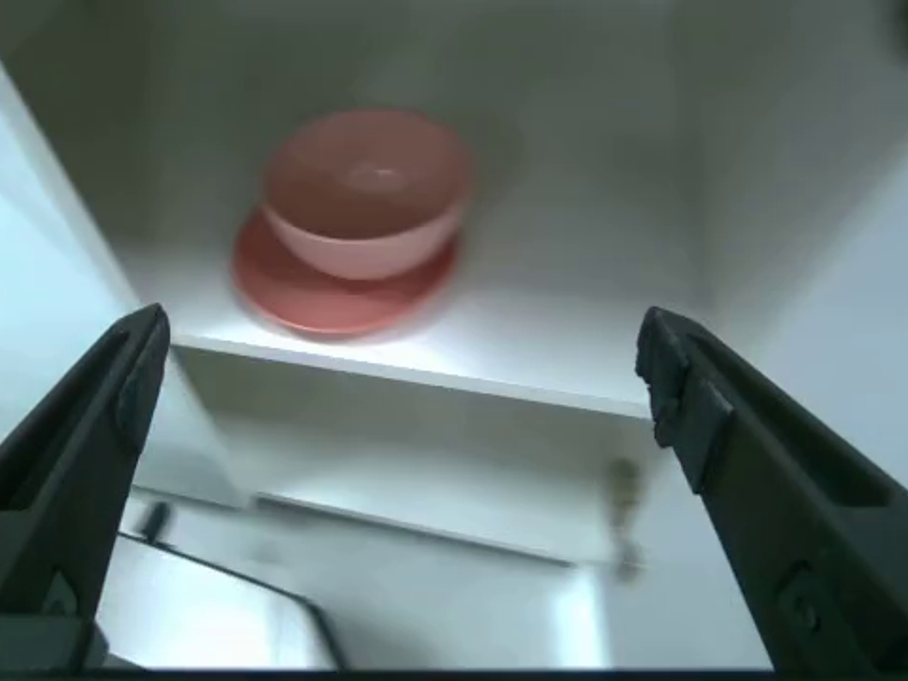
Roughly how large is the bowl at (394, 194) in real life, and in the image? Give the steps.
Real span: about 13.4 cm
Edge pixels: (265, 194), (468, 194)
Apparent span = 468 - 265 = 203 px
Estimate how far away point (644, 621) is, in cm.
46.3
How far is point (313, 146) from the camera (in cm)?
43.9
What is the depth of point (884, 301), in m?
0.22
